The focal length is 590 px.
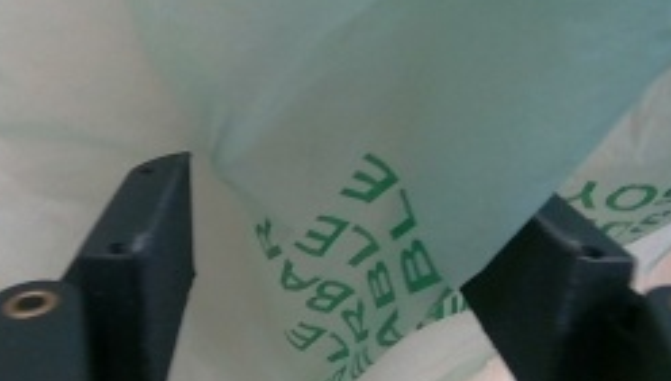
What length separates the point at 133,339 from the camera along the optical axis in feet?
0.233

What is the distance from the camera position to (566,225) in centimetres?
8.0

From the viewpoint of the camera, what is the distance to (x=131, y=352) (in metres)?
0.072

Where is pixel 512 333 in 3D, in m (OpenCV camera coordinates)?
(0.025, 0.020, 0.087)

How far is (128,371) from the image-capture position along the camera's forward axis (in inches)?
2.86

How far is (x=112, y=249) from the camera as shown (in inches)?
2.78

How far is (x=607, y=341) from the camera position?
0.076 metres

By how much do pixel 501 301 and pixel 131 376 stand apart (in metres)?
0.053

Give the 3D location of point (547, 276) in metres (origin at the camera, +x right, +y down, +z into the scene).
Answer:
(0.027, 0.011, 0.078)

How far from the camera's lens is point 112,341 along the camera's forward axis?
0.071 metres

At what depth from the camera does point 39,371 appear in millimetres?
53

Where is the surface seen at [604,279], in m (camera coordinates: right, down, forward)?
(0.032, 0.010, 0.074)

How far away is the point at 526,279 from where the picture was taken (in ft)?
0.271
